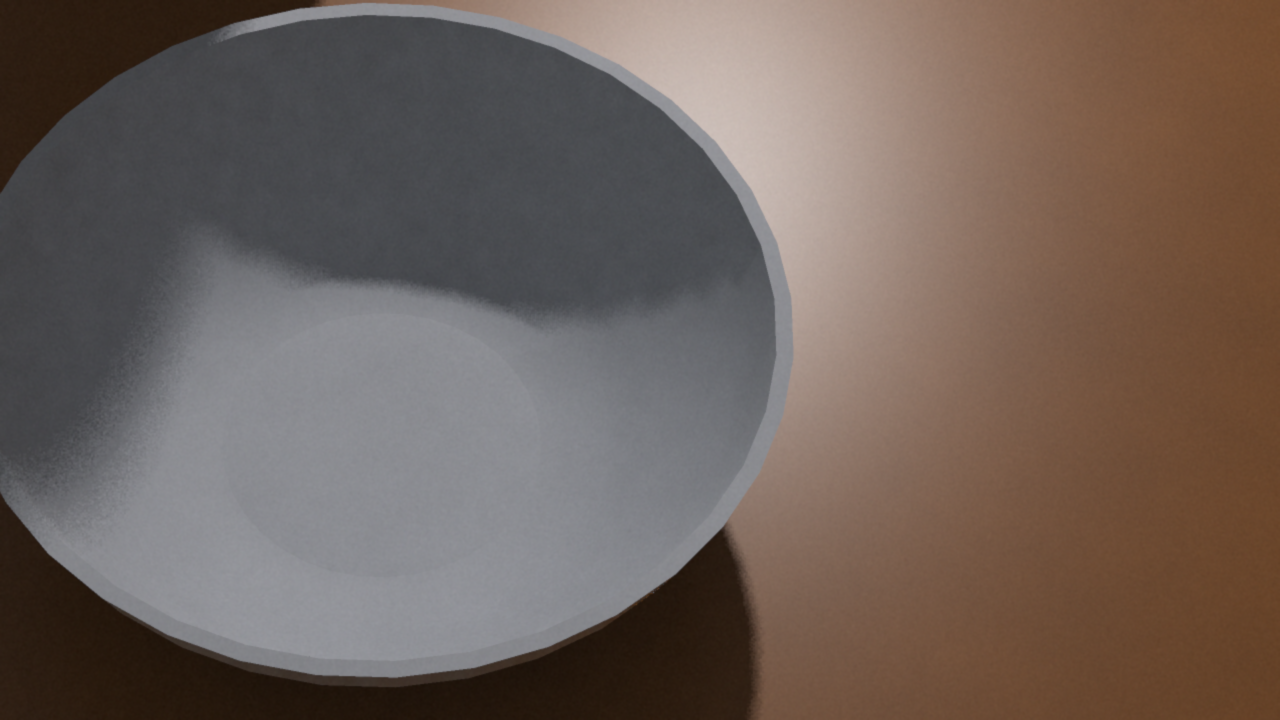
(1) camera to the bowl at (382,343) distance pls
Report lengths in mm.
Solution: About 545 millimeters.
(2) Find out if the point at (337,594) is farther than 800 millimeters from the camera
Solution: No.
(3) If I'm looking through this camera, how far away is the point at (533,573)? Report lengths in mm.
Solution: About 516 millimeters.
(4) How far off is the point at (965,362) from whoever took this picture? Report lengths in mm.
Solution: About 556 millimeters.
